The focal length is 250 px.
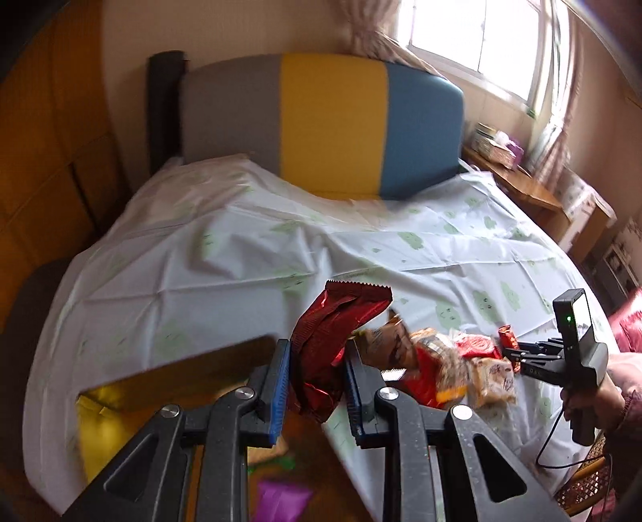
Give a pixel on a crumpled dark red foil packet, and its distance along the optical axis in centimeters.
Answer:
(332, 321), 11.1 centimeters

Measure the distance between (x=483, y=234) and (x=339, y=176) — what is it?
0.544 m

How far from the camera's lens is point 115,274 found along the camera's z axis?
34.0cm

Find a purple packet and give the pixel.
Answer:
(280,498)

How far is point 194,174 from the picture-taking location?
0.603 m

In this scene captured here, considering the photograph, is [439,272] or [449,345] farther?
[439,272]

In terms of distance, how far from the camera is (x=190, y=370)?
22.8 centimetres

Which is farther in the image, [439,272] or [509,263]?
[509,263]

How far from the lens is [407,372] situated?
0.789ft

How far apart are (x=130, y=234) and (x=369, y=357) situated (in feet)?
1.744

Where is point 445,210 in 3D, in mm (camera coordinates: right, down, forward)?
(457, -245, 753)

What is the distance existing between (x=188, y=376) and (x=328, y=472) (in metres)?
0.180

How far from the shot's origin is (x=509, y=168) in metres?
0.874

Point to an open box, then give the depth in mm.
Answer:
[180,373], 225 mm

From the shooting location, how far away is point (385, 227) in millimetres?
707

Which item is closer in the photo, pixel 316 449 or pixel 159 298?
pixel 316 449

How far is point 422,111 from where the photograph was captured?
70.1 cm

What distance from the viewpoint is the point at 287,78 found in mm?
615

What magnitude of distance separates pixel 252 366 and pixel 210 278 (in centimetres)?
15.7

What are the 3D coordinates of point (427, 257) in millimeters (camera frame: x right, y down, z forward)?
(198, -41, 403)
